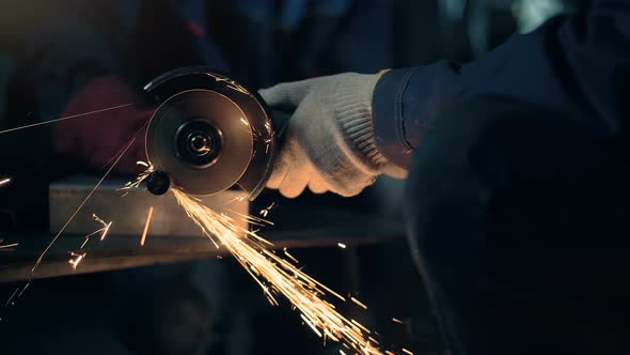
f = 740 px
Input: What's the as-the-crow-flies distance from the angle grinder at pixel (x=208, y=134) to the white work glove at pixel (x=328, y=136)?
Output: About 143 millimetres
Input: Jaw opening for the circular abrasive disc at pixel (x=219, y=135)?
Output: About 113 millimetres
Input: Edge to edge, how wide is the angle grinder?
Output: About 143 millimetres
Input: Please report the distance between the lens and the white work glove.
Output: About 848 millimetres
